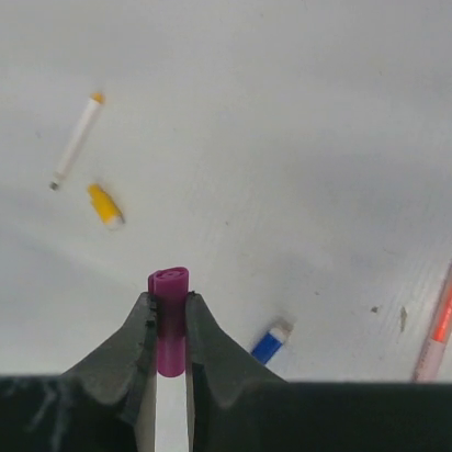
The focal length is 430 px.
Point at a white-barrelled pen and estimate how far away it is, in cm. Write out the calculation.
Location: (95, 102)
Edge pixels: (52, 189), (99, 94)
Apparent span = sqrt((99 - 52)**2 + (189 - 94)**2) = 106 px
Real span ~ 8.9 cm
Depth = focal length * real span / apparent span = 430 * 8.9 / 106 = 36.1 cm
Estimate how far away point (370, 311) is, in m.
0.262
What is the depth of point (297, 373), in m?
0.280
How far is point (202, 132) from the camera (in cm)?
31.0
